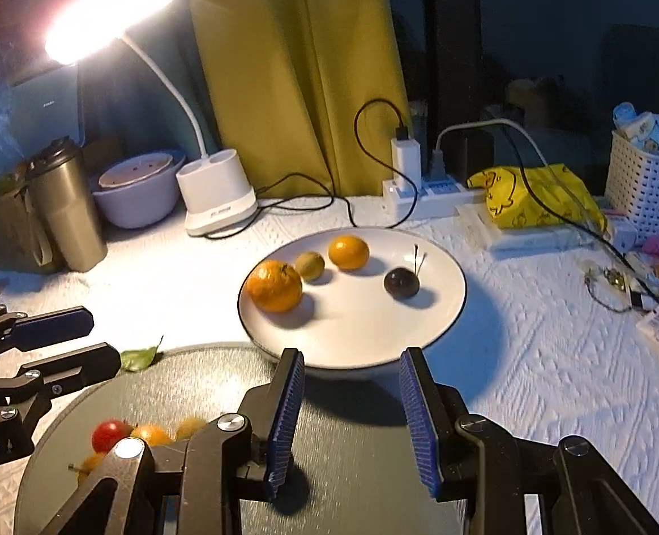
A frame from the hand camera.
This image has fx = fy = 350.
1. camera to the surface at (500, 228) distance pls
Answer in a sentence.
Looking through the camera, the surface at (500, 228) is about 32.4 cm away.
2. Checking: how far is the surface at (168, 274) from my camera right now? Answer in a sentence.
The surface at (168, 274) sits 36.5 cm from the camera.
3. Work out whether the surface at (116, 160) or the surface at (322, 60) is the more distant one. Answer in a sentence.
Between the surface at (116, 160) and the surface at (322, 60), the more distant from the lens is the surface at (116, 160).
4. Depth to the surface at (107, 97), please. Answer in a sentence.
The surface at (107, 97) has a depth from the camera of 45.4 cm.
